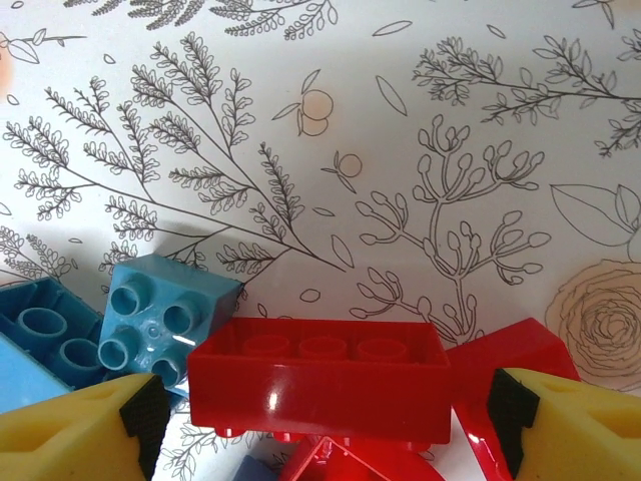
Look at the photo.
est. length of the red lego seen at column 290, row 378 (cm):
6.0
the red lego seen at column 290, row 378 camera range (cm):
8.7
